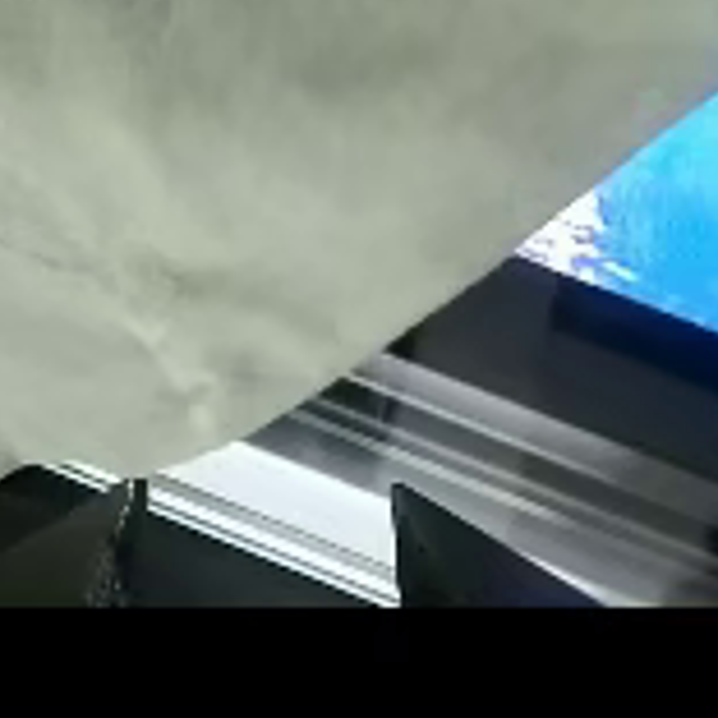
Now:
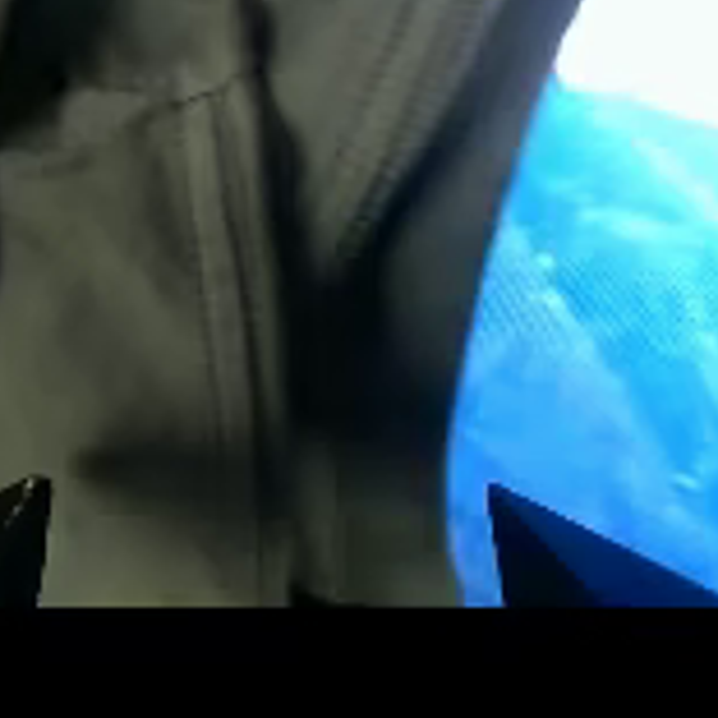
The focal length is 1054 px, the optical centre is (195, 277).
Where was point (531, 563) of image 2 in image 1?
on the gripper
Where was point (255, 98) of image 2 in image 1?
out of view
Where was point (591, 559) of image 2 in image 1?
on the gripper
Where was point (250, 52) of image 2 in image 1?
out of view
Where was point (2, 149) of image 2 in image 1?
out of view
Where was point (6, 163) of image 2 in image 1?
out of view
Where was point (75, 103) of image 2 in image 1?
out of view
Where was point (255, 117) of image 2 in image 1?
out of view
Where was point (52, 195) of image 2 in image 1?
out of view
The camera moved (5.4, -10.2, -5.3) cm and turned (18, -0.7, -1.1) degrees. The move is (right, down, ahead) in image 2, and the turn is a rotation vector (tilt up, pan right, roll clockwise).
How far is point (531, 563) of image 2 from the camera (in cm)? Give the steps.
In image 1: it moves with the camera, so can't triangulate
Estimated depth: about 14.4 cm
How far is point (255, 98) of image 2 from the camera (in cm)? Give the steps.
In image 1: out of view, so can't triangulate
Estimated depth: about 17.2 cm
